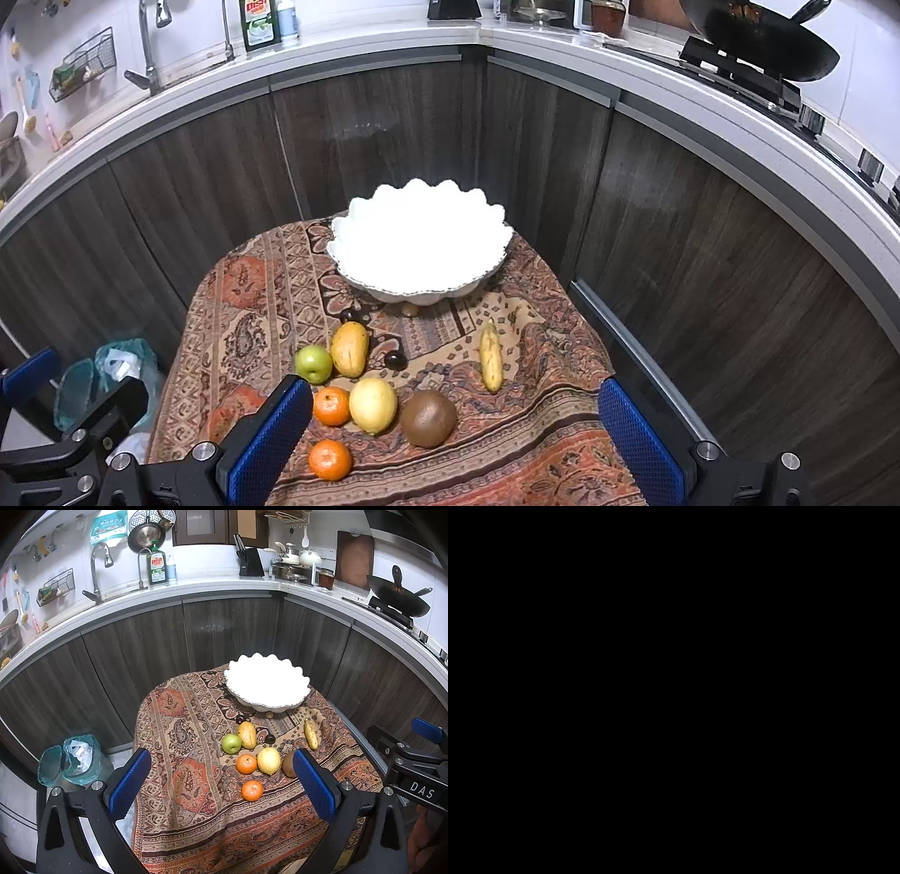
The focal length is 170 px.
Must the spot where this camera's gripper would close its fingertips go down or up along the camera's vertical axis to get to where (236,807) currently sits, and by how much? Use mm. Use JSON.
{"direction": "down", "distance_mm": 192}

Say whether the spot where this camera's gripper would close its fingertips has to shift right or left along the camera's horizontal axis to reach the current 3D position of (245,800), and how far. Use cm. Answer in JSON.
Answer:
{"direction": "right", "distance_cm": 5.0}

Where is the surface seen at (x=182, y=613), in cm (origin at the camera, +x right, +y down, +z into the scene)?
(-14.7, -32.0, 56.8)

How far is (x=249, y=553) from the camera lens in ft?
2.69

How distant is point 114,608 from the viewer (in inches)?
17.01

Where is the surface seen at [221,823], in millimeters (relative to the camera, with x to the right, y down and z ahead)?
(-2, 239, 274)

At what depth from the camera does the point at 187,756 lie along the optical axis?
40.2cm

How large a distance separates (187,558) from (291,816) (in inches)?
51.59

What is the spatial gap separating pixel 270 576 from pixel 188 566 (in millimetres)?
629

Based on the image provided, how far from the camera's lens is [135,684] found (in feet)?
2.21

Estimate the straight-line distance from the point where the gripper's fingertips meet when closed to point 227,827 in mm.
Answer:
268

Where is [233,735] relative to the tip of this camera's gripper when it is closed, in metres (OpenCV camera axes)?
(0.029, 0.049, 0.277)

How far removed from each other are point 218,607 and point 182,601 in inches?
5.76

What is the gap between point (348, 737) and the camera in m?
0.40

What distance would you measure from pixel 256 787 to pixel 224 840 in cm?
13.1

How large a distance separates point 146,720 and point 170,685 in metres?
0.17

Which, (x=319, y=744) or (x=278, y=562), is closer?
(x=319, y=744)

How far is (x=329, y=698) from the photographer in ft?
1.96

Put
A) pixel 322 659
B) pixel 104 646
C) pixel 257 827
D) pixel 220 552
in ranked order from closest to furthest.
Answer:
pixel 257 827 → pixel 104 646 → pixel 322 659 → pixel 220 552

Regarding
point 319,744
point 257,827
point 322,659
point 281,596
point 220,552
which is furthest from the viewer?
point 220,552

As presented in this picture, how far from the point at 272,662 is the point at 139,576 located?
3.086 feet

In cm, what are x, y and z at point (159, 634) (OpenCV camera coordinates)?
(-23.6, -24.8, 58.2)

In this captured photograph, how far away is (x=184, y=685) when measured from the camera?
606mm

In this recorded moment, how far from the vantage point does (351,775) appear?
29.3 centimetres

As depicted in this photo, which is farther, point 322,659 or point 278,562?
point 278,562

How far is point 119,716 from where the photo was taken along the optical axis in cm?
73.6

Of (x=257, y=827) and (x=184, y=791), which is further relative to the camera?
(x=184, y=791)
